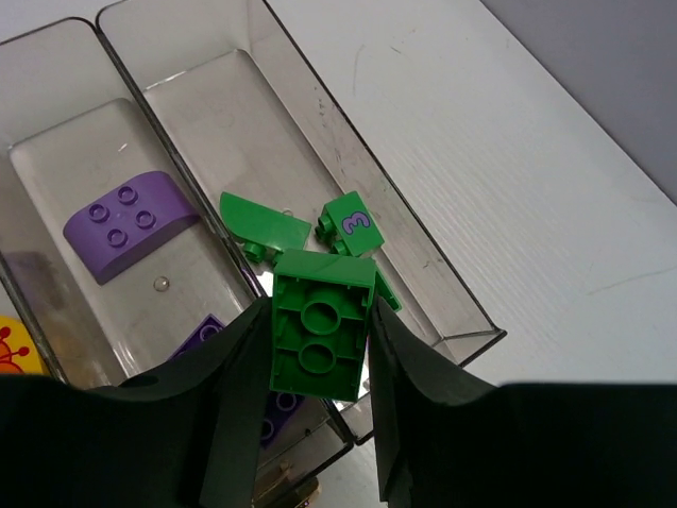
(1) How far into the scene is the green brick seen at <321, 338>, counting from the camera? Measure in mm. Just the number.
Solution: 137
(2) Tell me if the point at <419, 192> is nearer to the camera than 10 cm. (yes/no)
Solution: no
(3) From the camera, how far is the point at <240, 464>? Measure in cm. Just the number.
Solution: 9.5
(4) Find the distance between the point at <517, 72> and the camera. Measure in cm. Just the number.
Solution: 29.7
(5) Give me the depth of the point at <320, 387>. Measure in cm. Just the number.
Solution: 14.2
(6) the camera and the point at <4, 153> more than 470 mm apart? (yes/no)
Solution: no
